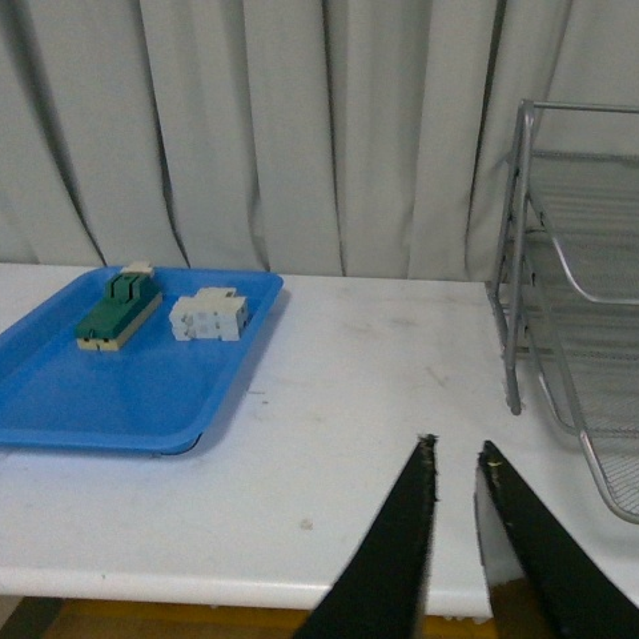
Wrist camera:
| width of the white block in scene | 3.3in |
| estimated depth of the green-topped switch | 24.0in |
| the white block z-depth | 23.3in |
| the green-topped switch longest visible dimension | 4.7in |
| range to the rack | 20.4in |
